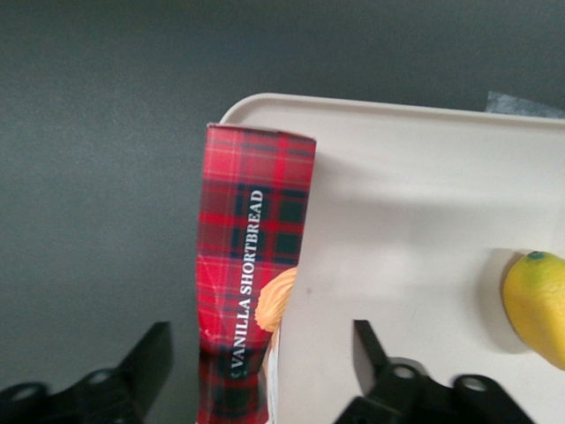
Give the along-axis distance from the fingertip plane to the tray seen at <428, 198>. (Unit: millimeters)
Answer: Approximately 87 millimeters.
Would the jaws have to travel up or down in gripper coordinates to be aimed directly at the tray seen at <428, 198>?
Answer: Up.
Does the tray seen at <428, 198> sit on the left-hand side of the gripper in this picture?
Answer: no
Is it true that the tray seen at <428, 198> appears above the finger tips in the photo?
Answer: Yes.
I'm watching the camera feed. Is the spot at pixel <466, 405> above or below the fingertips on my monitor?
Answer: Below.
